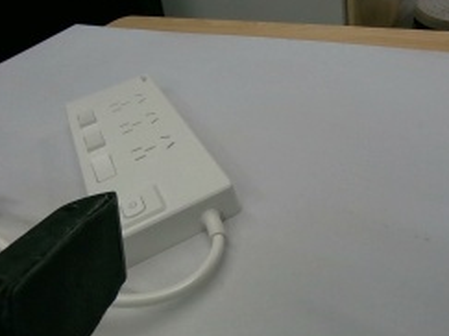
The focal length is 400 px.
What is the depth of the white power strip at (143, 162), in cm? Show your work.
True size ≈ 8.4 cm
Endpoints: (87, 191), (196, 136)
Size in the image = √((196 - 87)² + (191 - 136)²) = 122 px
Distance = focal length · true size / size in the image = 400 · 8.4 / 122 = 27.5 cm
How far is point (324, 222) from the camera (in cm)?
24.8
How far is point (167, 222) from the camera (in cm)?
24.1
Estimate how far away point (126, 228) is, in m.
0.235
